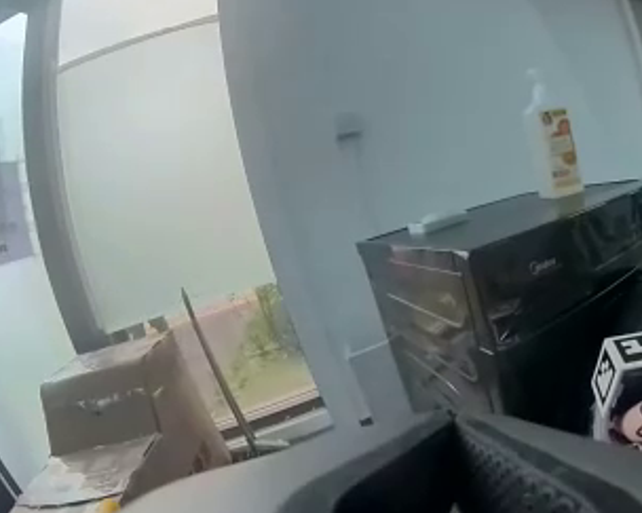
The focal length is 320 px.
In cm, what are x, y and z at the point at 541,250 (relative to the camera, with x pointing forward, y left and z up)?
(34.4, -28.0, 0.8)

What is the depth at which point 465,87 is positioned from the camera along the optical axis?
115.4 centimetres

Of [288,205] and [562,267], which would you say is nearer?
[562,267]

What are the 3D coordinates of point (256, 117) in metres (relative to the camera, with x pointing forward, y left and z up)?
(1.118, 0.242, 0.476)

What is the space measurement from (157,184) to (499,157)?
1.483 m

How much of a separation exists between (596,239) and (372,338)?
94.6cm

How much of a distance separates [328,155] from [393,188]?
27.1 cm

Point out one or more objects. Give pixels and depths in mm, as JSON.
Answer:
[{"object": "washing machine", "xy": [514, 300], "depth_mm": 343}]

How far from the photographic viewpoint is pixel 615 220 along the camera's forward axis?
1.184 feet

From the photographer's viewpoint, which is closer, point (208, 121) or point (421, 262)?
point (421, 262)

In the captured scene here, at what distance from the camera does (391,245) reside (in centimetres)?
58.4

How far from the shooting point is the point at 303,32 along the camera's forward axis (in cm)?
110.6

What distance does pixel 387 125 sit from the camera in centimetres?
115.4

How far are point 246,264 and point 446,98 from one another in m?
1.099

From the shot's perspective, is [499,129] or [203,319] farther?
[203,319]

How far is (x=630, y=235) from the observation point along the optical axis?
368mm

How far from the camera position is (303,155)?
3.763 feet

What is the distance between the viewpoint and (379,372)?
972mm
